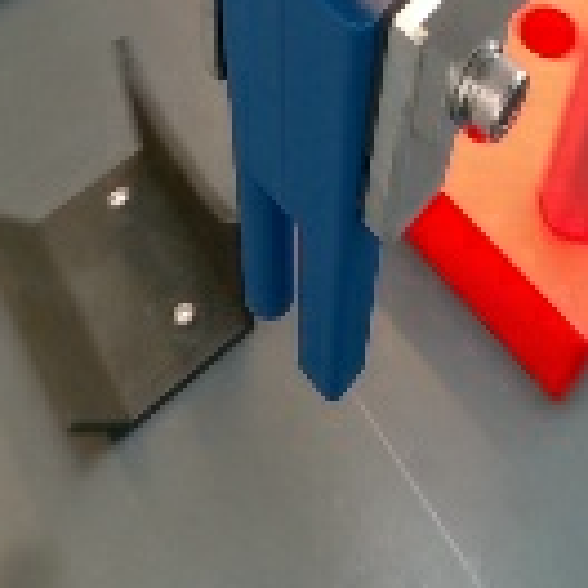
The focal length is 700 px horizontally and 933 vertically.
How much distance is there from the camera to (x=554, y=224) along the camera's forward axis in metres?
0.344

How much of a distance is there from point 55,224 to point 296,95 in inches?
12.28

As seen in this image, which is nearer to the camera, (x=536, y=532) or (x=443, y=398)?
(x=536, y=532)

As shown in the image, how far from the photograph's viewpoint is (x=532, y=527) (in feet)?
1.107

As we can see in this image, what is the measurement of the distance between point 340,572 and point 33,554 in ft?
0.482

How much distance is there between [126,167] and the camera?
423mm

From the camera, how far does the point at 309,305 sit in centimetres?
16.5

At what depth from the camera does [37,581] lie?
330 mm

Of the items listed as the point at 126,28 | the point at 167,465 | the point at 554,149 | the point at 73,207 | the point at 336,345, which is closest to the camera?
the point at 336,345

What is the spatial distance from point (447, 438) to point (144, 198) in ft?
0.658

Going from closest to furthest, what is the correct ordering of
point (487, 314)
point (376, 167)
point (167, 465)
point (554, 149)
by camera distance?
point (376, 167), point (554, 149), point (167, 465), point (487, 314)

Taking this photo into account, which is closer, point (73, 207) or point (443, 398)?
point (443, 398)

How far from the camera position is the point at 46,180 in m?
0.429

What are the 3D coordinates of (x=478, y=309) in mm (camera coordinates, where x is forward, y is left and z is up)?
(379, -99, -6)

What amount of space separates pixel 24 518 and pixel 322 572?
147mm

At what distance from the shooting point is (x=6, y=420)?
0.364 metres

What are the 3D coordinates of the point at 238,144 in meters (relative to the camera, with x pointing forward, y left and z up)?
(0.155, 0.013, 0.025)

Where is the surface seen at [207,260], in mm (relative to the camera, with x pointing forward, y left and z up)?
(391, 49, 14)

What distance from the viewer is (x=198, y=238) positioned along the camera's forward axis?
386 millimetres

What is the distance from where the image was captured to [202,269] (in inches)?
15.40

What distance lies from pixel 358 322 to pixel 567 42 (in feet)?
1.019

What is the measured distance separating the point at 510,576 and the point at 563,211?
0.430 feet

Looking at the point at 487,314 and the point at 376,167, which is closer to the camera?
the point at 376,167
